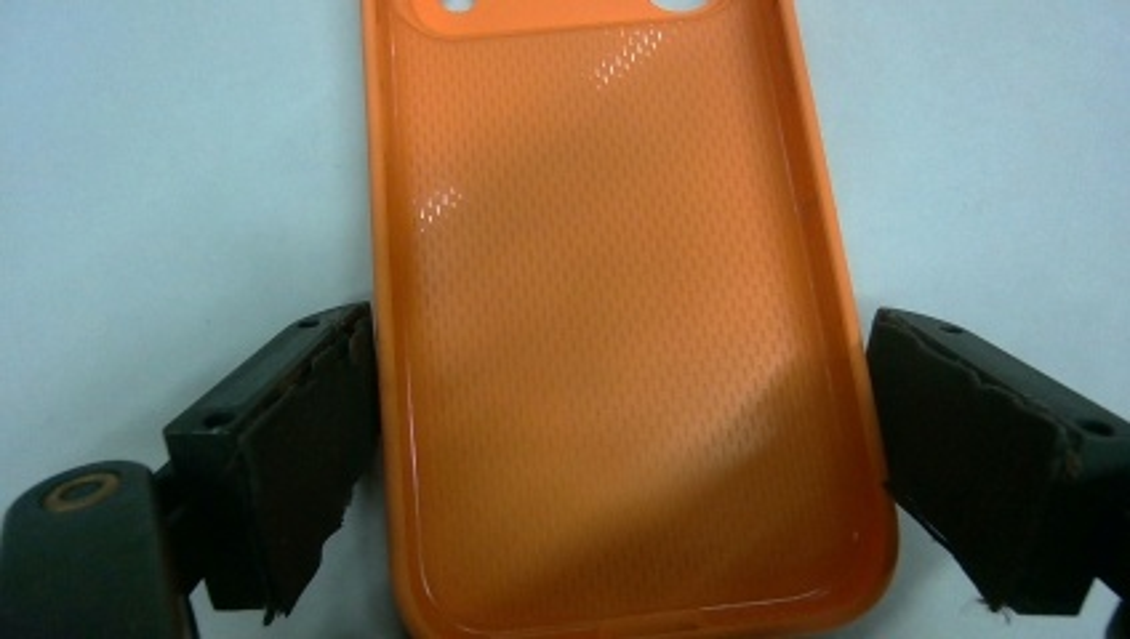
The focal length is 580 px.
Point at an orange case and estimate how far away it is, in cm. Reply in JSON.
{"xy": [632, 456], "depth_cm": 8.7}
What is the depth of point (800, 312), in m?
0.090
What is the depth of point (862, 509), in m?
0.084
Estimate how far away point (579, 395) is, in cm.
8.9
